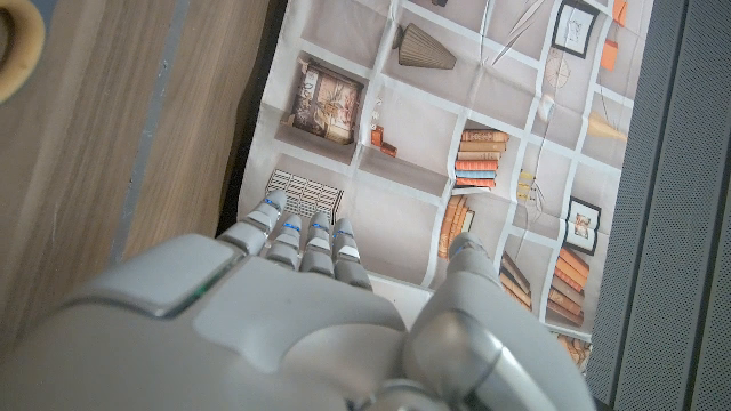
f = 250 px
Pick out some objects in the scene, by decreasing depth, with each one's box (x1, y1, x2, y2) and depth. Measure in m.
1. gray perforated panel: [587, 1, 683, 404]; 1.153 m
2. bookshelf print sheet: [239, 0, 652, 340]; 0.556 m

